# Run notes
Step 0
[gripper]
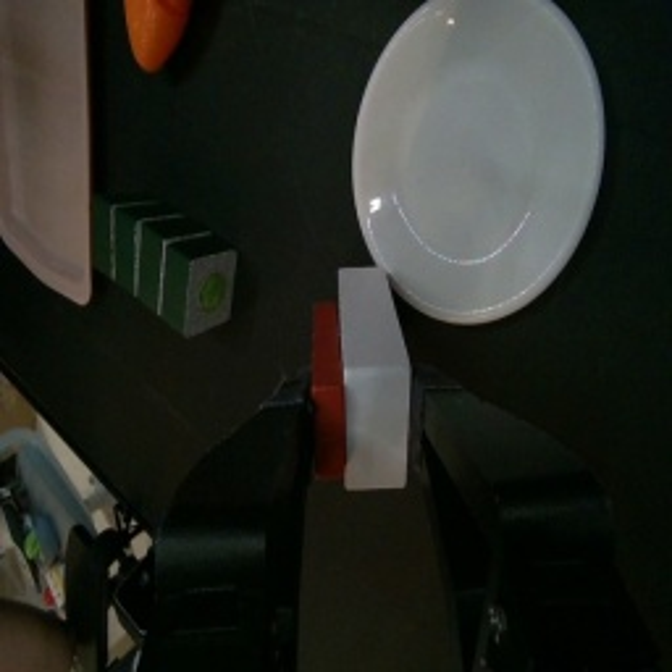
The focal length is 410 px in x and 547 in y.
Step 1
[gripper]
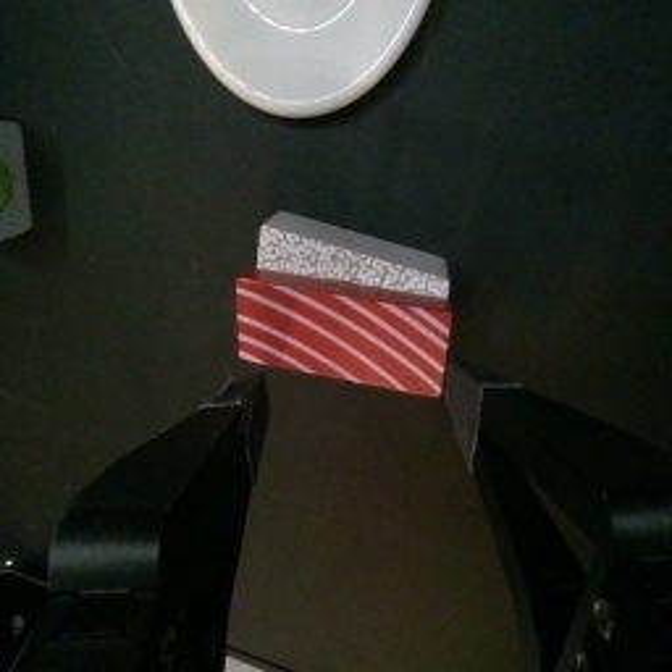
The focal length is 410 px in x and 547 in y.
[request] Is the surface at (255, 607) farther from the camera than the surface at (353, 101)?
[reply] yes
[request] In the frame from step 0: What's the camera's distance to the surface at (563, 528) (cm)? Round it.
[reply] 7 centimetres
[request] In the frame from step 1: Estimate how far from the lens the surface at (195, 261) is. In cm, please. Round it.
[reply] 17 centimetres
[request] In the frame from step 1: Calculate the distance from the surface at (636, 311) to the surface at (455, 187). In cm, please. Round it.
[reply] 7 centimetres
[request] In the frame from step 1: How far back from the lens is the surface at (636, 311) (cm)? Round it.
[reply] 14 centimetres
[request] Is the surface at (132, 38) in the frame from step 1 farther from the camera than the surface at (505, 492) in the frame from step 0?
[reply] yes
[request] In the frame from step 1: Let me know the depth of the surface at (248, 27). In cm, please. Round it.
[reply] 13 centimetres
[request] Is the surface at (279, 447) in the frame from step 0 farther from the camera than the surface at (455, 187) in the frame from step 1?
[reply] no
